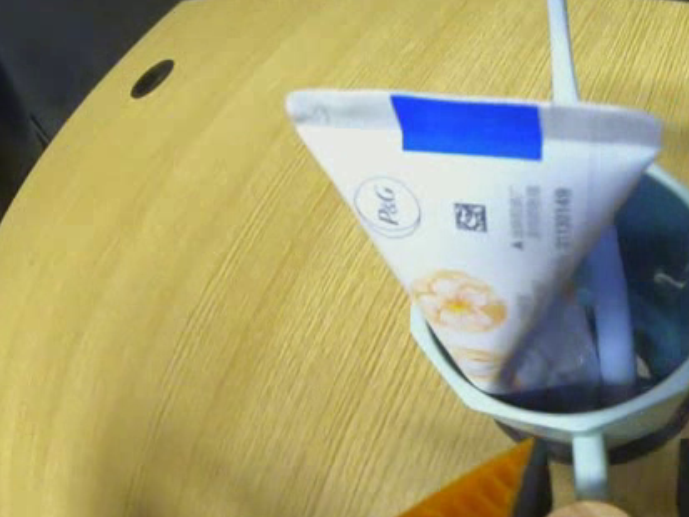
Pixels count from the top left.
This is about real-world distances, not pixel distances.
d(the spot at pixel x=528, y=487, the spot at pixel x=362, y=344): 19.1cm
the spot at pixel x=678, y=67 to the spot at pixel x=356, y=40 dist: 26.9cm
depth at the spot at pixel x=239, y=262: 37.9cm
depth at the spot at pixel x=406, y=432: 26.4cm
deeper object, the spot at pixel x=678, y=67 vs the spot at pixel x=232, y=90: the spot at pixel x=232, y=90
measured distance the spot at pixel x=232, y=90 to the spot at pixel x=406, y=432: 37.7cm
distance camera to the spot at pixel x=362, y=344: 29.7cm
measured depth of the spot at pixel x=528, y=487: 10.8cm
